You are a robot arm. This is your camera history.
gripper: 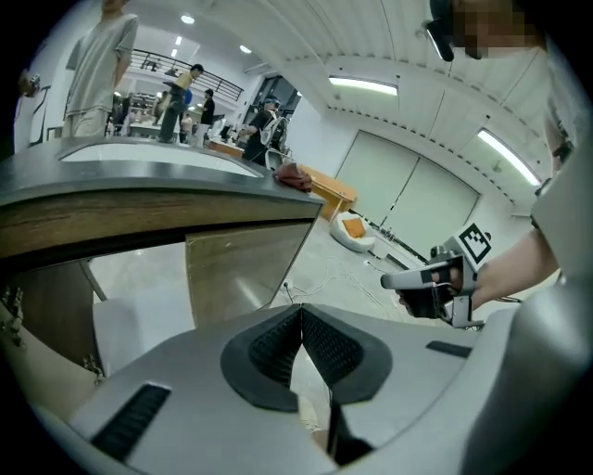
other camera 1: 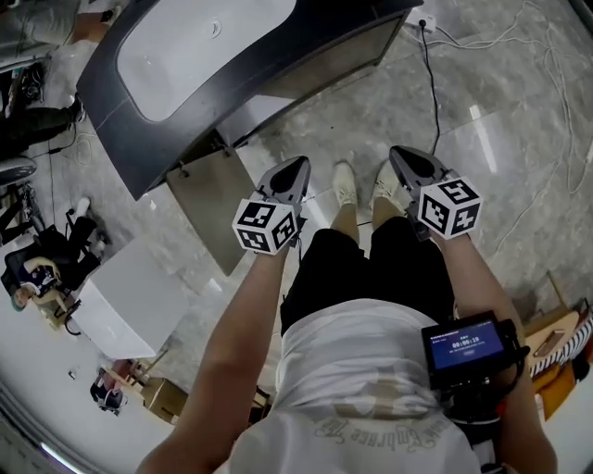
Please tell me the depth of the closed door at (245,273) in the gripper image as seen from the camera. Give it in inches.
About 14.1 inches
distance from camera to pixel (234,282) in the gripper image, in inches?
About 13.4 inches
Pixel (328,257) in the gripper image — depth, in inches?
About 71.6 inches
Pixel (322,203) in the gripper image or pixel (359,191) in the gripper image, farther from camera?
Pixel (359,191) in the gripper image
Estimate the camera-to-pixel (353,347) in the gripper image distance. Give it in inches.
About 2.2 inches
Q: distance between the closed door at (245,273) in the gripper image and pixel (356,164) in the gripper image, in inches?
About 153.2 inches
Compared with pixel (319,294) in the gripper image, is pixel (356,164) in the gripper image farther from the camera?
Yes
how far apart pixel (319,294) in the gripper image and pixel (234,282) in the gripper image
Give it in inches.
About 38.5 inches
